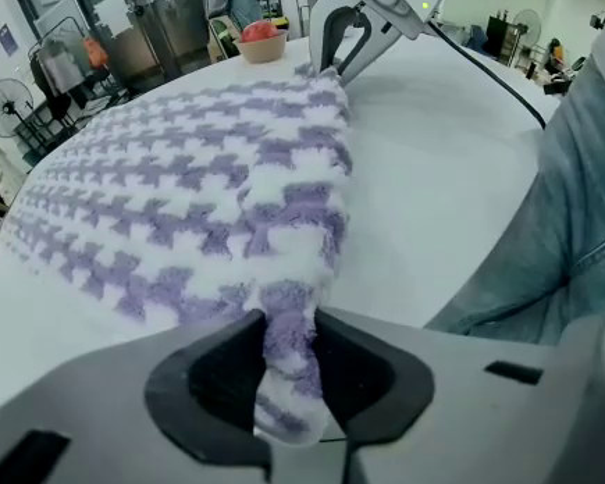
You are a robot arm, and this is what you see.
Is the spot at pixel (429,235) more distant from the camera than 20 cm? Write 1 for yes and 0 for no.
0
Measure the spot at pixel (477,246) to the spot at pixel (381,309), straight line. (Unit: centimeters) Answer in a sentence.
The estimated distance from the spot at pixel (381,309) to the spot at pixel (477,246) is 9.0 cm.
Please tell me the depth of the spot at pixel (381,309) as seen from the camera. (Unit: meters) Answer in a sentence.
From where the picture was taken, the spot at pixel (381,309) is about 0.132 m away.
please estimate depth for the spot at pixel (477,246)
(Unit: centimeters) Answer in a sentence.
The camera sees the spot at pixel (477,246) at a depth of 14.0 cm.
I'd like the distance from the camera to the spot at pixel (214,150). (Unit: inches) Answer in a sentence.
From where the picture was taken, the spot at pixel (214,150) is about 7.5 in away.
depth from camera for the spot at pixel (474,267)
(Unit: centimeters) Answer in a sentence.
The distance between the lens and the spot at pixel (474,267) is 13.2 cm.
